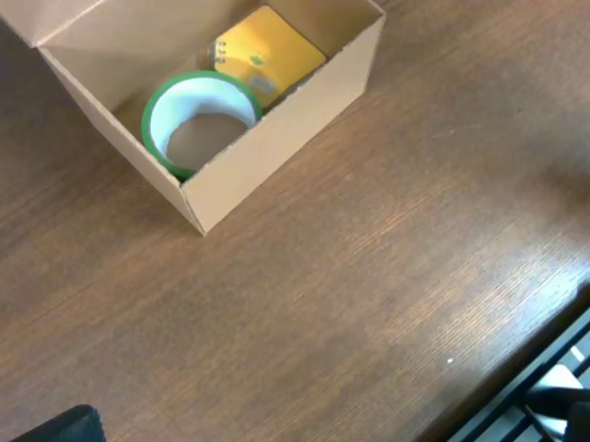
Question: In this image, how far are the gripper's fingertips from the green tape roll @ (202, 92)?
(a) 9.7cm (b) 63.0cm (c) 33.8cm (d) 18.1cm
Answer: (c) 33.8cm

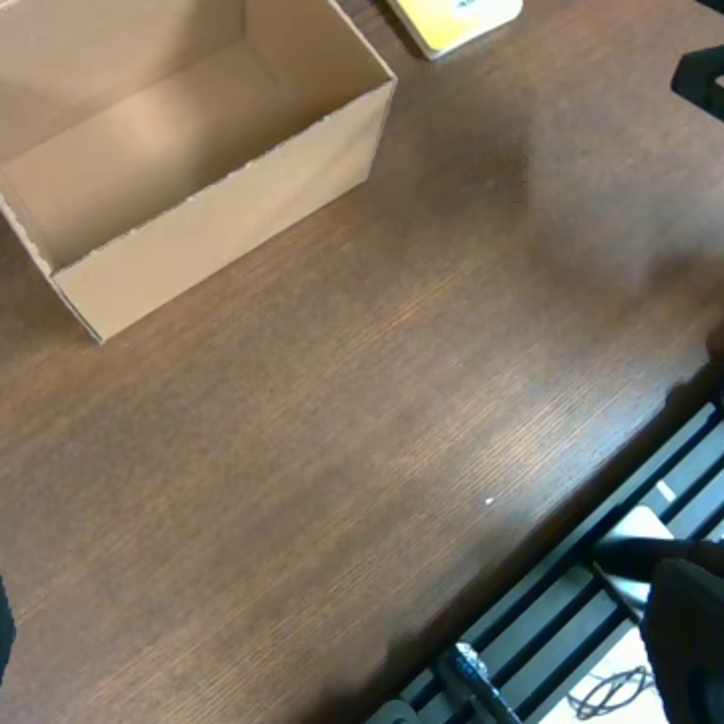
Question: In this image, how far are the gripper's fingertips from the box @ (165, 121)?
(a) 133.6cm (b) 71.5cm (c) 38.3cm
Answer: (c) 38.3cm

